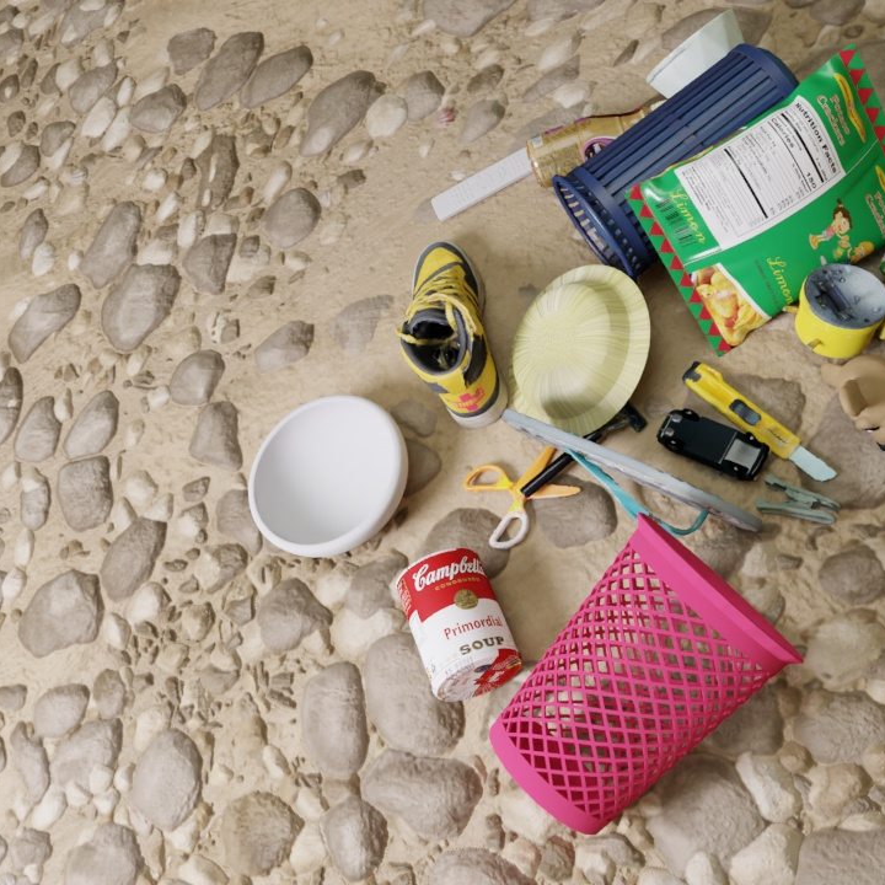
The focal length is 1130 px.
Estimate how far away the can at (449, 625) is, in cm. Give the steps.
Opposite edges: (430, 554), (484, 693)
Actual size across the view ≈ 14.1 cm
Apparent size = √((484 - 430)² + (693 - 554)²) = 149 px
Distance = focal length × actual size / apparent size = 1130 × 14.1 / 149 = 106.9 cm
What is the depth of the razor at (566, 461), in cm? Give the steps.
Opposite edges: (520, 490), (643, 415)
Actual size across the view ≈ 14.4 cm
Apparent size = √((643 - 520)² + (490 - 415)²) = 144 px
Distance = focal length × actual size / apparent size = 1130 × 14.4 / 144 = 113.0 cm
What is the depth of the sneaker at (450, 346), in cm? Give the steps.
Opposite edges: (429, 245), (472, 428)
Actual size across the view ≈ 19.9 cm
Apparent size = √((472 - 429)² + (428 - 245)²) = 188 px
Distance = focal length × actual size / apparent size = 1130 × 19.9 / 188 = 119.6 cm
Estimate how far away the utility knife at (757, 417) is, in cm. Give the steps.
Opposite edges: (689, 367), (828, 480)
Actual size across the view ≈ 17.4 cm
Apparent size = √((828 - 689)² + (480 - 367)²) = 179 px
Distance = focal length × actual size / apparent size = 1130 × 17.4 / 179 = 109.8 cm
